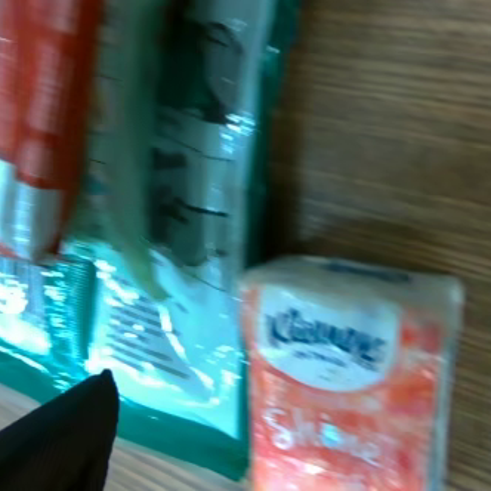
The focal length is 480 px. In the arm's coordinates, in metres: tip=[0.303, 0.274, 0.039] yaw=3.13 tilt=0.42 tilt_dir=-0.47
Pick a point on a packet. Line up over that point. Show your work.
Packet: pixel (351, 323)
Where the gripper would land: (341, 351)
Offset right in the image ≈ 0.002 m
Offset up in the image ≈ 0.007 m
Image right, in the arm's axes = (cos(yaw), sin(yaw)) = (cos(3.13), sin(3.13)) = (-1.000, 0.012)
Image up, in the arm's axes = (-sin(yaw), cos(yaw)) = (-0.012, -1.000)
Move = offset right × image right + offset up × image up = 0.002 × (-1.000, 0.012) + 0.007 × (-0.012, -1.000) = (-0.002, -0.007) m
New position = tip + move = (0.303, 0.274) + (-0.002, -0.007) = (0.301, 0.267) m
Length of the move = √((-0.002)² + (-0.007)²) = 0.007 m
Lined up before moving (within 0.02 m)? 0.007 < 0.02, so yes
